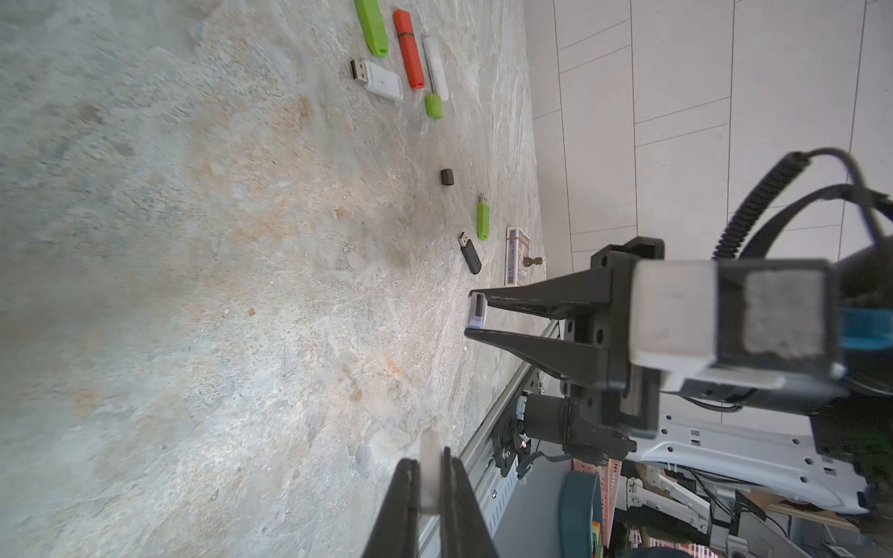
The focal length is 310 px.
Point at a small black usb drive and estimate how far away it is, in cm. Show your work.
Pixel: (472, 260)
Edge pixels: (460, 234), (478, 272)
Size in pixels = √((478 − 460)² + (272 − 234)²) = 42 px
Physical size ≈ 5.0 cm
Depth = focal length × physical size / size in pixels = 310 × 5.0 / 42 = 36.9 cm
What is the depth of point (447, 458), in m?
0.089
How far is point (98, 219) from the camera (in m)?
0.118
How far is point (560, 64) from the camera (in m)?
0.599
